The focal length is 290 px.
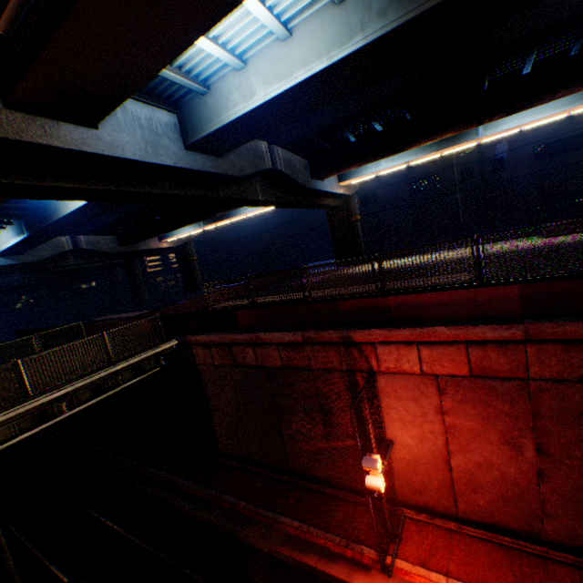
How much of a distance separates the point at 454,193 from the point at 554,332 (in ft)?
110

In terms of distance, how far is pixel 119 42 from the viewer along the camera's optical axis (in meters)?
5.99

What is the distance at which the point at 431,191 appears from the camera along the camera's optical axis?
35.7m

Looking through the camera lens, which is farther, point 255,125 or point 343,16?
point 255,125

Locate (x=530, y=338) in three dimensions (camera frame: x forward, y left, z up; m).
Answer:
(6.73, -5.52, -1.08)

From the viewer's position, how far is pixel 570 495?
7.18m

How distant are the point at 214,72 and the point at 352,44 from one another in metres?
4.70

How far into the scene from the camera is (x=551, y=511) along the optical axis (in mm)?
7477

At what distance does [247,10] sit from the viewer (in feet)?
25.6

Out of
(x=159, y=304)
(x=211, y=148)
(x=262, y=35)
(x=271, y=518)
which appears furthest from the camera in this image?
(x=159, y=304)

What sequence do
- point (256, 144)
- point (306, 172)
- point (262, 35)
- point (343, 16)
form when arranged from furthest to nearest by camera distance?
point (306, 172) → point (256, 144) → point (262, 35) → point (343, 16)

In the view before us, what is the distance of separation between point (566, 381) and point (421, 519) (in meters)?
6.11

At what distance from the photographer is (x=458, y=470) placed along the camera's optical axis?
8453 millimetres

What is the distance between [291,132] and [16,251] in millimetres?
26222

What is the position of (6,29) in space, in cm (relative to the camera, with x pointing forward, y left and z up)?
(573, 560, 515)

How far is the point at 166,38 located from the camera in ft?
20.2

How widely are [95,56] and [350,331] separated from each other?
9.09m

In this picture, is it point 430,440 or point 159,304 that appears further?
point 159,304

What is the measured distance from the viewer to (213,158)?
1293 centimetres

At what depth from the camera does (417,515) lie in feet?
30.5

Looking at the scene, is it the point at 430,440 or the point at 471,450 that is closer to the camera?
the point at 471,450

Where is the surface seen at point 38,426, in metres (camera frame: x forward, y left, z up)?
(10.62, 9.21, -4.93)

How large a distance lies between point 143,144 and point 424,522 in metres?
15.5
